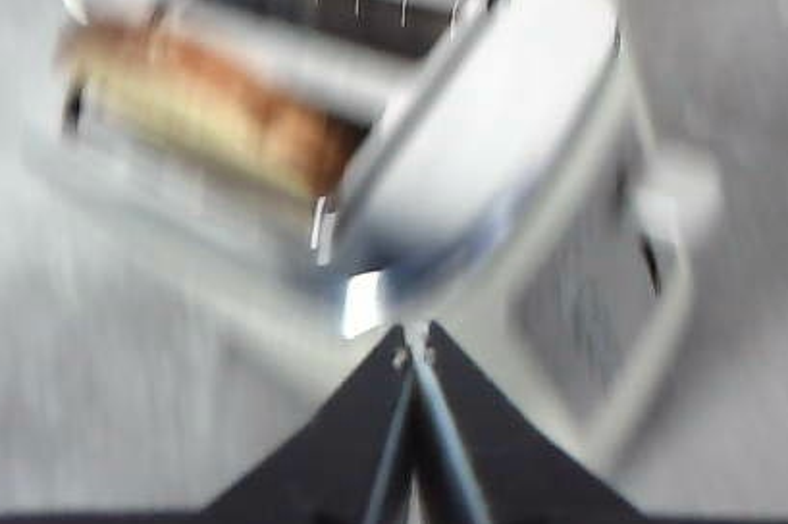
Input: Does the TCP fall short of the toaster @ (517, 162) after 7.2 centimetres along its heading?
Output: yes
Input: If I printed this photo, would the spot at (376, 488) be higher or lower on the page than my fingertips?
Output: lower
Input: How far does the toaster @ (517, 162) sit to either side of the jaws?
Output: right: 0.029 metres
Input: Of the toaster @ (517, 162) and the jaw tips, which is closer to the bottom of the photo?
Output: the jaw tips
